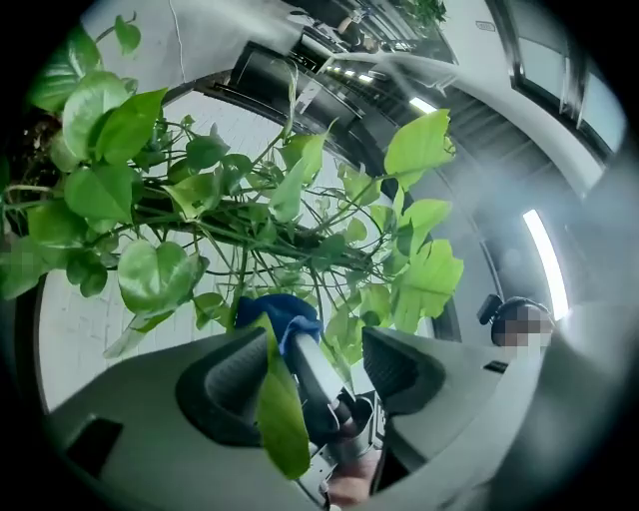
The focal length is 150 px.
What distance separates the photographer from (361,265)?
426mm

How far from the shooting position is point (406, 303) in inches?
10.67

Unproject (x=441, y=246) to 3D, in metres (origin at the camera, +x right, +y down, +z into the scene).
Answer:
(0.234, -0.017, 0.240)

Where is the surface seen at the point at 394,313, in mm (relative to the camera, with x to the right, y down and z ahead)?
(162, 127, 290)

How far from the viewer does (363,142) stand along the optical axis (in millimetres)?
2986

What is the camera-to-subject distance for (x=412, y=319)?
0.761 feet

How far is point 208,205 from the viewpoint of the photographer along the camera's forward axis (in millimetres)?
161

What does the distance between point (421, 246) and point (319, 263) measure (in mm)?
241

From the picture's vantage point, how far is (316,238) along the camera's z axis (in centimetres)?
39.6

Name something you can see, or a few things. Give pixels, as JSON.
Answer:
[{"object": "slim green leaf", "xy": [280, 424]}]

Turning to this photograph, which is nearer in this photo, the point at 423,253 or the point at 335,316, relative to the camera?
the point at 423,253

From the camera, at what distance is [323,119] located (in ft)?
9.10

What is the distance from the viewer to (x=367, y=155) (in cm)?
285.7

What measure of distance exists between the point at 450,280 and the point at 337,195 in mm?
304

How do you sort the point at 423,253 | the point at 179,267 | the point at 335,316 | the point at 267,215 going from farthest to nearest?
the point at 335,316 → the point at 423,253 → the point at 267,215 → the point at 179,267

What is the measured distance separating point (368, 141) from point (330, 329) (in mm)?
3900

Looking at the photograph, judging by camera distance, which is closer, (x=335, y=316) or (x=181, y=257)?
(x=181, y=257)

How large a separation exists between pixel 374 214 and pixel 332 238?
234 mm
